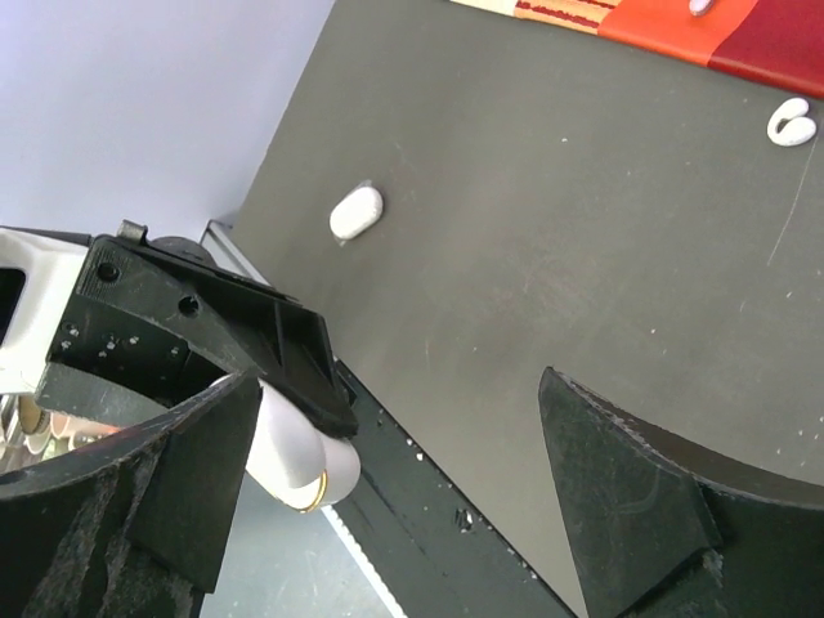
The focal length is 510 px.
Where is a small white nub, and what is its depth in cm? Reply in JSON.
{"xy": [358, 209], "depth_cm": 51.5}
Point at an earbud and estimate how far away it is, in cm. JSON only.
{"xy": [800, 129], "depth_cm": 29.8}
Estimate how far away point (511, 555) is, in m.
0.380
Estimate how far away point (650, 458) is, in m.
0.086
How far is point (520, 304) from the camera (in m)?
0.408
